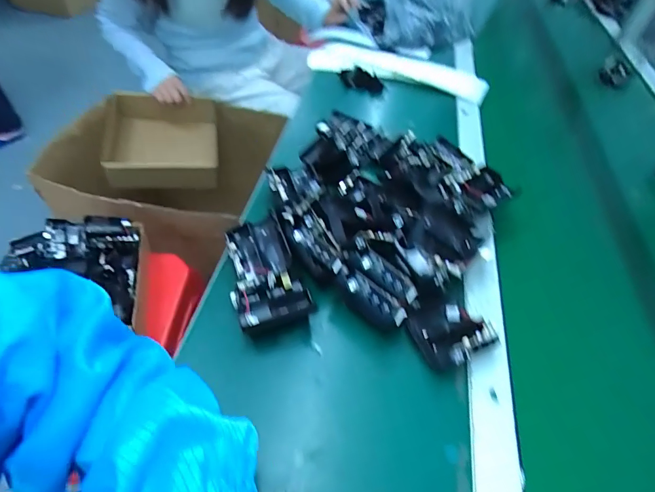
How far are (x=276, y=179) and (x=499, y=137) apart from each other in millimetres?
468

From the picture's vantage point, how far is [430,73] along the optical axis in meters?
0.857

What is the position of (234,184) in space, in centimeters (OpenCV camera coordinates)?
(-30.2, -20.1, 127.9)

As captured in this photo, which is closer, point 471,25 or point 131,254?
point 131,254

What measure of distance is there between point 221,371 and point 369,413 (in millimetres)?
157

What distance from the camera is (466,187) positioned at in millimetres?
531

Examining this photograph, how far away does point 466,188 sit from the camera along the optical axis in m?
0.530

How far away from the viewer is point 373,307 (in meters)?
0.403

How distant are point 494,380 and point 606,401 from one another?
165 millimetres

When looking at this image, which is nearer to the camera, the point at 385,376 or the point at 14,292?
the point at 14,292

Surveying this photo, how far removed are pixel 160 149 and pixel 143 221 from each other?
0.385 meters

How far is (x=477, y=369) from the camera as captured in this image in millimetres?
400

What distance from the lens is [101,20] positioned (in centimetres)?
103.9

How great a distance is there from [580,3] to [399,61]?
3.027 feet

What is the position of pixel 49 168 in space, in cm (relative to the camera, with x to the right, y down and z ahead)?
(-71.6, -20.0, 101.6)

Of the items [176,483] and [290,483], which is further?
[290,483]

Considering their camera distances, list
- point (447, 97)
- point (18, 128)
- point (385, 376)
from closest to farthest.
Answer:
point (385, 376)
point (447, 97)
point (18, 128)

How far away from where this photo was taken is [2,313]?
23.3cm

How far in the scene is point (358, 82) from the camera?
0.798 meters

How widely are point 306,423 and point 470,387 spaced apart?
167mm

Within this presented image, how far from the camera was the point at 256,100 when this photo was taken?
1.074m

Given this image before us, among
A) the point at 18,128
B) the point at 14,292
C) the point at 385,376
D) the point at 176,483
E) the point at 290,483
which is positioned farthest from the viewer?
the point at 18,128

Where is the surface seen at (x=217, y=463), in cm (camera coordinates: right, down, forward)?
(-6.5, 12.8, 23.2)
